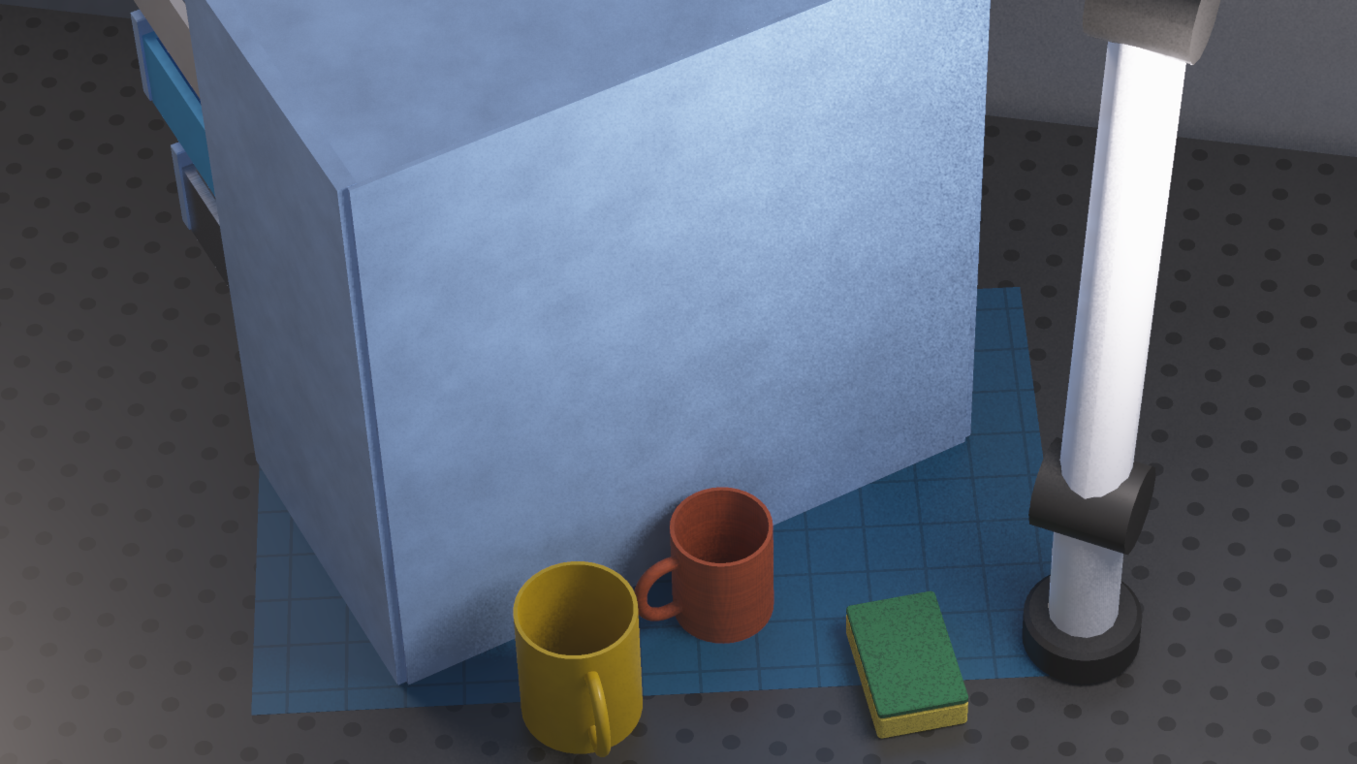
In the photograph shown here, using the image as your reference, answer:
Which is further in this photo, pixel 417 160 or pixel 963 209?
pixel 963 209

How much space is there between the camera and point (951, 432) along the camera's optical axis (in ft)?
10.095

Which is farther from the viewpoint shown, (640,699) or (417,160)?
(640,699)

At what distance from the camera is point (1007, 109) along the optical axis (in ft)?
11.236

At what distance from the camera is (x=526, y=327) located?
2.746m

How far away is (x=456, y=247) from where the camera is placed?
2.657m

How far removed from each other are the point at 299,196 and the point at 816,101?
0.355 m

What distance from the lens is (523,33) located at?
2663mm

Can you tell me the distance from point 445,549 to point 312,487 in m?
0.142

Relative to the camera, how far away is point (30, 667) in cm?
297.1

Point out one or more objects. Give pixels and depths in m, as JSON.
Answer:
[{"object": "sponge", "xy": [906, 664], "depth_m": 2.915}]

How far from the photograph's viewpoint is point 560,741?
2.899 metres

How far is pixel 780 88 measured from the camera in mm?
2711

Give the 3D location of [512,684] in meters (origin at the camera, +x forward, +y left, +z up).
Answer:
(2.950, 0.120, -0.218)

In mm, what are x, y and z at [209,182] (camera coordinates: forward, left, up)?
(2986, 343, 146)

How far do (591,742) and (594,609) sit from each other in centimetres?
9.9

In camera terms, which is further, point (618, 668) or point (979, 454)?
point (979, 454)

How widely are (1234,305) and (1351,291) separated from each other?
0.094 meters
